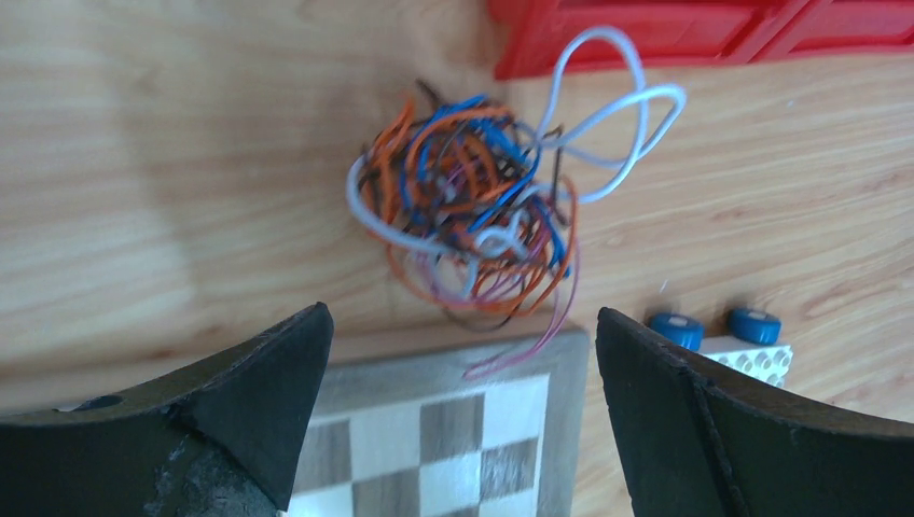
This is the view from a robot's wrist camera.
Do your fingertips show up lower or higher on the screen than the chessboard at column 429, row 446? Higher.
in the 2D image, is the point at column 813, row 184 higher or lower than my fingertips Higher.
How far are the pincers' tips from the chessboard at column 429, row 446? About 84 mm.
